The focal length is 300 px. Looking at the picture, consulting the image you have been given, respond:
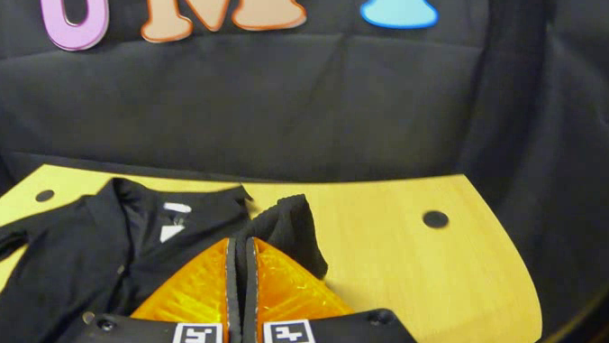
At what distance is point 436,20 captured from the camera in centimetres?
53.3

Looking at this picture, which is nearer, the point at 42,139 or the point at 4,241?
the point at 4,241

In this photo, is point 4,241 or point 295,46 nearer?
point 4,241

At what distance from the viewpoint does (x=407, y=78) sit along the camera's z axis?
59.7 cm

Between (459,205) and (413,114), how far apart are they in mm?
249

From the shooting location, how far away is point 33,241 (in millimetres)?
346

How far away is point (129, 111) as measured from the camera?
2.075ft

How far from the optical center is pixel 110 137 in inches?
26.51

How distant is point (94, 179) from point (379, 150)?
690 millimetres

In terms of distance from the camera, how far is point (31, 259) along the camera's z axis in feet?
1.02

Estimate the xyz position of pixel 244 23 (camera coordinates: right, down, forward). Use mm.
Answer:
(-110, -344, 535)

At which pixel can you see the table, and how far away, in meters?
(429,292), 0.375 meters

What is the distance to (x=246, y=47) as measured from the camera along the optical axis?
56.3 centimetres

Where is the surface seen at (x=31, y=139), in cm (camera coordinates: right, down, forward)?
(-82.1, -8.8, 61.5)

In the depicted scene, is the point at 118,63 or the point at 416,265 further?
the point at 118,63

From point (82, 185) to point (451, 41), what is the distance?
3.079 feet

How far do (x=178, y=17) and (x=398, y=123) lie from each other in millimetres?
556

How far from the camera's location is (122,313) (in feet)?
0.94
